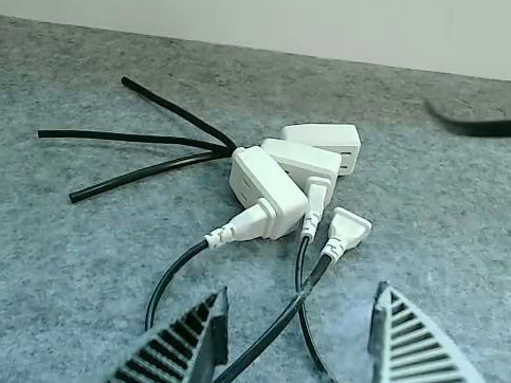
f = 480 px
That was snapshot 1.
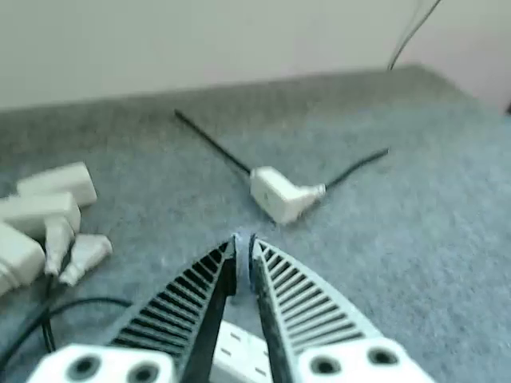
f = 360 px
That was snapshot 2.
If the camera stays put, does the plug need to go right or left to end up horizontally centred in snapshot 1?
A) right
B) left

B

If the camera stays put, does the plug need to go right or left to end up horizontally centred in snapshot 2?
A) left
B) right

B

